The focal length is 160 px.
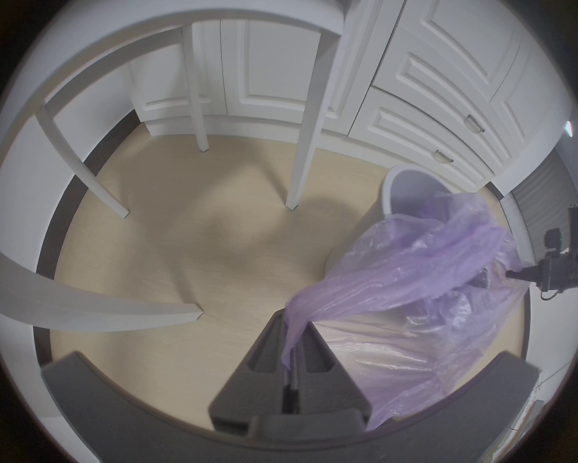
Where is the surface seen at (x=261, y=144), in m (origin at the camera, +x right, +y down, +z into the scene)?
(-0.098, -0.307, 0.496)

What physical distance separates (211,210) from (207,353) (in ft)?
1.06

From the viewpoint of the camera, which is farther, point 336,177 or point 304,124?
point 336,177

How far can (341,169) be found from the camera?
1.624 feet

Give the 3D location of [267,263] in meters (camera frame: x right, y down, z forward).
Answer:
(-0.046, 0.068, 0.333)

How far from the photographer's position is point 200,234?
13.28 inches

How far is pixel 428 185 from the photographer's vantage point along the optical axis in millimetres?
189

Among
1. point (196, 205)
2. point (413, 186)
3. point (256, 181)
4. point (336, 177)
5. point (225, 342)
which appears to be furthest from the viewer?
point (336, 177)

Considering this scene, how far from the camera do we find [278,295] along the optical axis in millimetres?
307

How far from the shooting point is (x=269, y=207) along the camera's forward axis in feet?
1.29

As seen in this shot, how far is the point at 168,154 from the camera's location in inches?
16.96

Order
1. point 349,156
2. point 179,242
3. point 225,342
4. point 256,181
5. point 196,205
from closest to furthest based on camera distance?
point 225,342 < point 179,242 < point 196,205 < point 256,181 < point 349,156

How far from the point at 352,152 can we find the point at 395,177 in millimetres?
436

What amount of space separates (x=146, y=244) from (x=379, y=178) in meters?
0.75

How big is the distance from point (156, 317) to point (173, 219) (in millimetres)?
281

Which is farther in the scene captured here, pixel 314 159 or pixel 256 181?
pixel 314 159

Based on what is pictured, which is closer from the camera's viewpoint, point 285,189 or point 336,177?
point 285,189

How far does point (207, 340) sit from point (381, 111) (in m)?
0.72

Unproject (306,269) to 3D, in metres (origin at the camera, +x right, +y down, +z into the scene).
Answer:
(0.039, 0.081, 0.339)

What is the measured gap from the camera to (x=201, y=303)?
0.906 ft

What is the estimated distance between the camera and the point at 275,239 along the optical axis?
359 mm

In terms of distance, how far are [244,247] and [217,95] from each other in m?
0.46

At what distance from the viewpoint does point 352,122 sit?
402 millimetres
